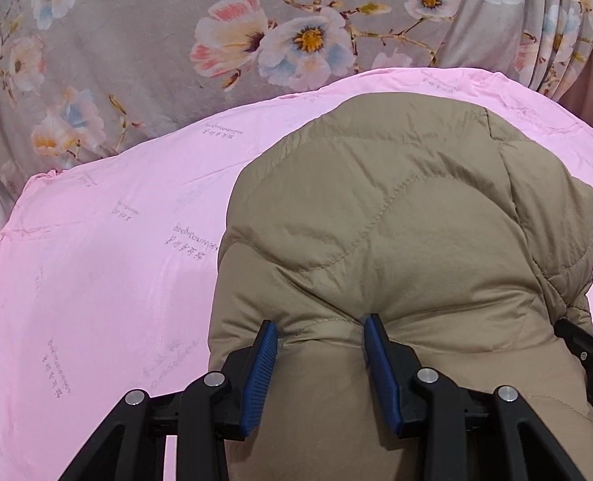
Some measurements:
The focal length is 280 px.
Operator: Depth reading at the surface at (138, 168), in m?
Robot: 0.501m from the camera.
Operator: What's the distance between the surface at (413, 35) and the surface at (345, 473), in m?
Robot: Approximately 0.746m.
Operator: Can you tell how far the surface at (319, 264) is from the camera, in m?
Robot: 0.123m from the camera.
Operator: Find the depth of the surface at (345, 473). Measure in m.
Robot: The surface at (345, 473) sits about 0.068m away.
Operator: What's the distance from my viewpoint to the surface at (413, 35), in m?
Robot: About 0.481m.
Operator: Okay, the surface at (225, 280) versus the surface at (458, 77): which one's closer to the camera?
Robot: Closer: the surface at (225, 280)
